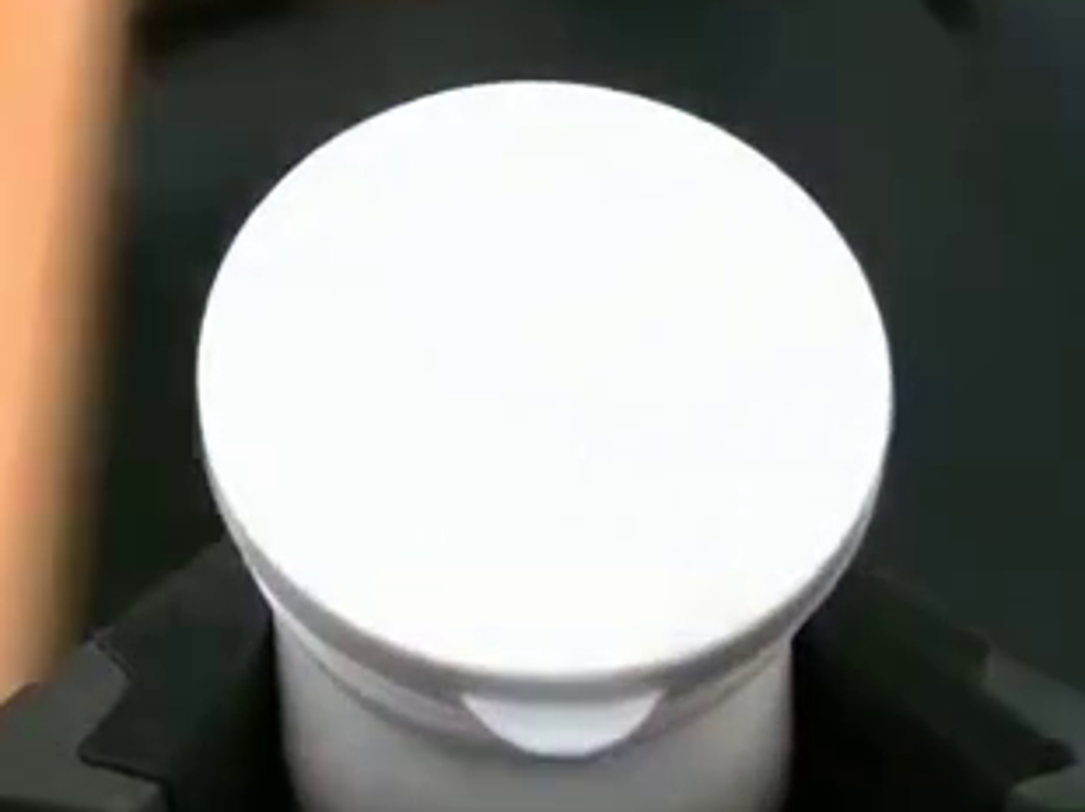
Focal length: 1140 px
**Question:** Give me the depth of the round white cap at (x=547, y=383). In centimeters, please.
**Answer:** The round white cap at (x=547, y=383) sits about 6.9 centimetres away.

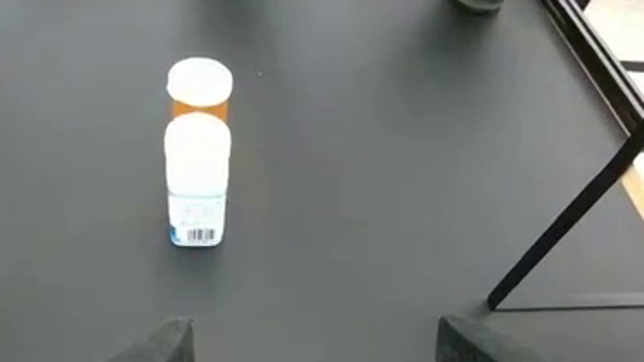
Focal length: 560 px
**Question:** Give me the depth of the white cap at (x=198, y=82). In centimeters, please.
**Answer:** The white cap at (x=198, y=82) sits about 39.8 centimetres away.

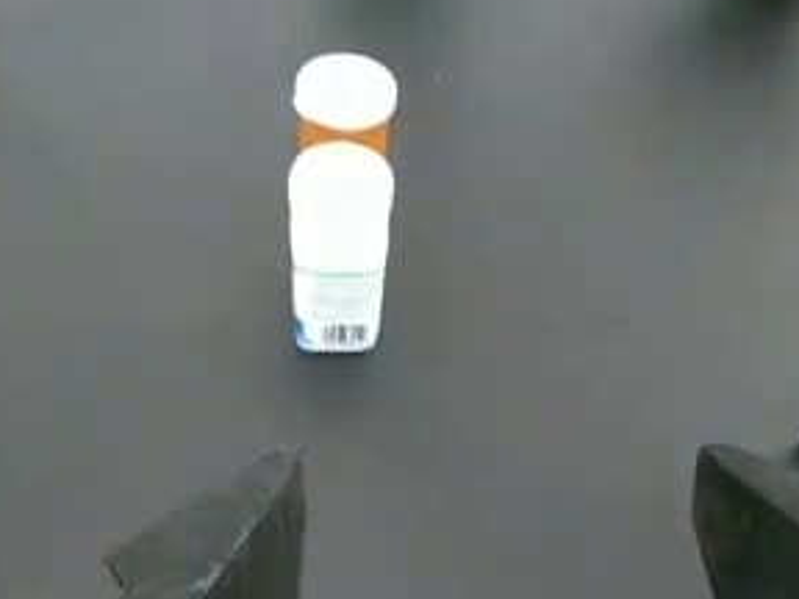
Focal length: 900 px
**Question:** Give me the depth of the white cap at (x=348, y=90). In centimeters, please.
**Answer:** The white cap at (x=348, y=90) sits about 40.2 centimetres away.

